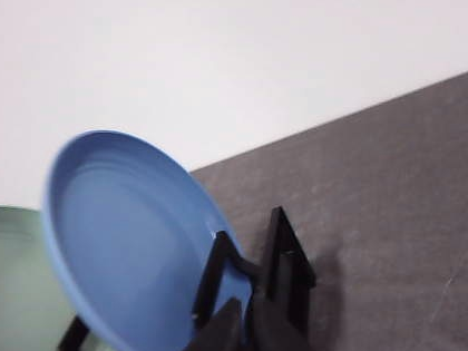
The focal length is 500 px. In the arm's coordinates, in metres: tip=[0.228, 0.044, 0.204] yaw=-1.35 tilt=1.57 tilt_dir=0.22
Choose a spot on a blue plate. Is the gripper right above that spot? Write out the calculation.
Blue plate: pixel (129, 245)
Spot straight below the gripper: below the picture
Gap right in the picture ≈ -0.124 m
Gap up in the picture ≈ 0.233 m
Picture right, in the arm's axes = (cos(yaw), sin(yaw)) = (cos(-1.35), sin(-1.35)) = (0.219, -0.976)
Picture up, in the arm's axes = (-sin(yaw), cos(yaw)) = (0.976, 0.219)
Move = gap right × picture right + gap up × picture up = -0.124 × (0.219, -0.976) + 0.233 × (0.976, 0.219) = (0.200, 0.172) m
Target = tip + move = (0.228, 0.044) + (0.200, 0.172) = (0.428, 0.216) m
Distance to move = √(0.200² + 0.172²) = 0.264 m
Lined up (within 0.02 m)? 0.264 ≥ 0.02, so no
